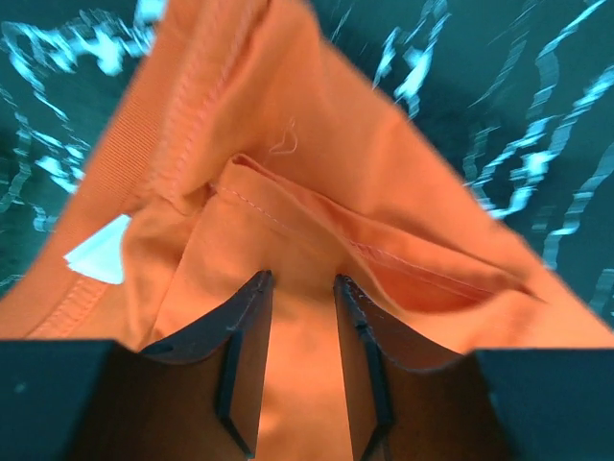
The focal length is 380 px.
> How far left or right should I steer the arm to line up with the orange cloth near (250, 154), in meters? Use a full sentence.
The lateral move that lines the hand up with the orange cloth near (250, 154) is 0.019 m left.
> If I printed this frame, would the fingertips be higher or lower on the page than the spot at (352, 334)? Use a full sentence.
The fingertips are higher in the frame.
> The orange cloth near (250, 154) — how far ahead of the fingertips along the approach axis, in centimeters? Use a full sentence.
To be level with the orange cloth near (250, 154), the gripper must still advance 2.6 cm.
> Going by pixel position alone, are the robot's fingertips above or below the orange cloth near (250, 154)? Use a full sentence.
The robot's fingertips appear below the orange cloth near (250, 154) in the photo.
